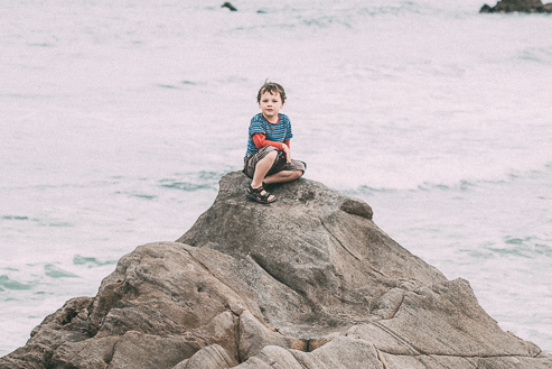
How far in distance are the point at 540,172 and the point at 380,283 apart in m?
9.96

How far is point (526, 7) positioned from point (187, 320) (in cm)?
5540

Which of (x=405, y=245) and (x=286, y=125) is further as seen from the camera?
(x=405, y=245)

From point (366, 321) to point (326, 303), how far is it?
0.43 m

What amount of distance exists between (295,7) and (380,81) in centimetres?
3249

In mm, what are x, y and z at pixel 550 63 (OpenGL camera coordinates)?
(9963, 4389, -30383)

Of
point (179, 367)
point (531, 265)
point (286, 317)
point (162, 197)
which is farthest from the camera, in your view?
point (162, 197)

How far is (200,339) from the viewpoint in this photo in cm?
498

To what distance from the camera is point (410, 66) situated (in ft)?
94.2

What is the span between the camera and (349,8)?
53.3 metres

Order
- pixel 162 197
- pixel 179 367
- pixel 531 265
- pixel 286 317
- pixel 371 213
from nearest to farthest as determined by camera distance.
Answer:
pixel 179 367 < pixel 286 317 < pixel 371 213 < pixel 531 265 < pixel 162 197

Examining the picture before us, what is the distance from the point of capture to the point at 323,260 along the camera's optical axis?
5955 millimetres

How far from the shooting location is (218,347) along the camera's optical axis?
4864 mm

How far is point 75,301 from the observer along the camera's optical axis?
5797 mm

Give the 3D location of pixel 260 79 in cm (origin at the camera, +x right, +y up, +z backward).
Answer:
(-47, 323, -2591)

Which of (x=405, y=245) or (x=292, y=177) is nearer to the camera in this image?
(x=292, y=177)

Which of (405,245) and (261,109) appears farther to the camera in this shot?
(405,245)

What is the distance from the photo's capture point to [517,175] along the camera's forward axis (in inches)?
586

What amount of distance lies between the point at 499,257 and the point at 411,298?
542cm

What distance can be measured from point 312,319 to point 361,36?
33797mm

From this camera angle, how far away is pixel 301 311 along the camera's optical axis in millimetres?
5742

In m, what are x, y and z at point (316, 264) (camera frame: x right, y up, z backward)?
(0.28, -0.55, -5.94)

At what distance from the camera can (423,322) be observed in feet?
18.2
